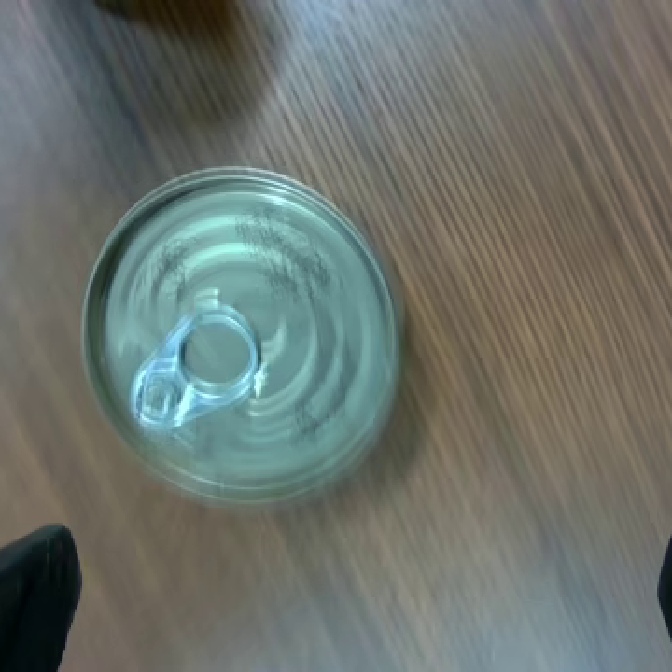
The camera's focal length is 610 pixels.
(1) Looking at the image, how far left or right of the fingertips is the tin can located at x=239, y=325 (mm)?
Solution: Something like 30 mm left.
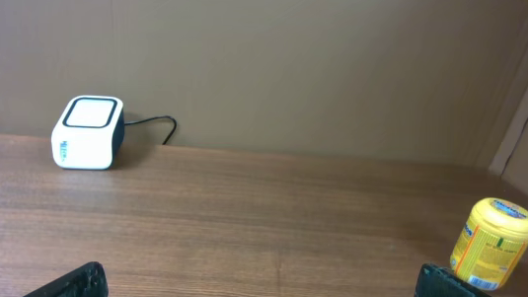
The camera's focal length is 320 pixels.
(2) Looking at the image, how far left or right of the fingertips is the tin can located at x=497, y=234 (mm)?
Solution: Something like 236 mm right.
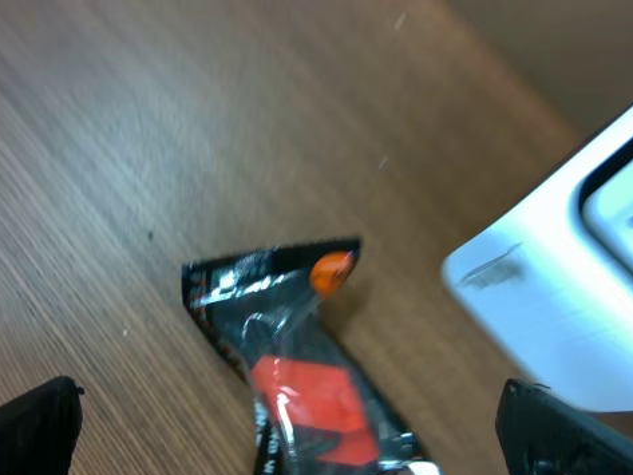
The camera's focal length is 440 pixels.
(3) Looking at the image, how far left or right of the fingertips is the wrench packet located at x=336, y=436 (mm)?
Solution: Something like 19 mm right.
